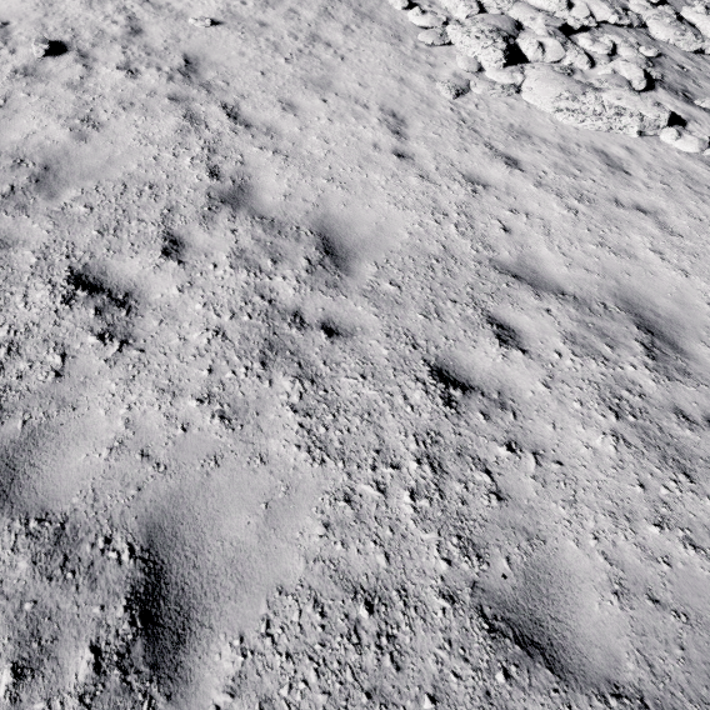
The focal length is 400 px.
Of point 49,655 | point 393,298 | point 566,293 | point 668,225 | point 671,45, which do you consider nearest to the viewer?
point 49,655

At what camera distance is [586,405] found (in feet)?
13.3

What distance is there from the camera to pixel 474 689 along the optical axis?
246 cm

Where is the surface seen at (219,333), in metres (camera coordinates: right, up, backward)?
(-1.42, 0.22, -4.22)

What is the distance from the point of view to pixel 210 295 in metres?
4.55

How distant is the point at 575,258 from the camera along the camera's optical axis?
5733 mm

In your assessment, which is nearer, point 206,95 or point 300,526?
point 300,526

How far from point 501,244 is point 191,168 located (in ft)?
15.5

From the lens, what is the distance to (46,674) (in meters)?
2.33

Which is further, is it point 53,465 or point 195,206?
point 195,206

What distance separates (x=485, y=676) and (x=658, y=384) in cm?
353

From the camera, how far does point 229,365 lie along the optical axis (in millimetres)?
3971

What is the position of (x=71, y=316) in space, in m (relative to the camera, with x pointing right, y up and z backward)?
(-2.92, 0.38, -4.19)

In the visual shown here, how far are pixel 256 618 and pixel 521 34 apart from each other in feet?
44.1

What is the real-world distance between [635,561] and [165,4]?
45.3 feet

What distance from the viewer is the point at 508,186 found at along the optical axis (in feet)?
22.0

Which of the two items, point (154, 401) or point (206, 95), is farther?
point (206, 95)

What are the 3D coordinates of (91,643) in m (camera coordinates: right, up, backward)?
(-1.64, -1.81, -2.45)

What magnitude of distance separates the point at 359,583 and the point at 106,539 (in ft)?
6.06

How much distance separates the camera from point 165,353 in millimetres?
4002

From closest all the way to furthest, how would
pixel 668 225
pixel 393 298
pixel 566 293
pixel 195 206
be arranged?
pixel 393 298
pixel 566 293
pixel 195 206
pixel 668 225

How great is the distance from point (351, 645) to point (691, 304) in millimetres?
5905

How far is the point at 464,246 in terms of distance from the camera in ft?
18.7
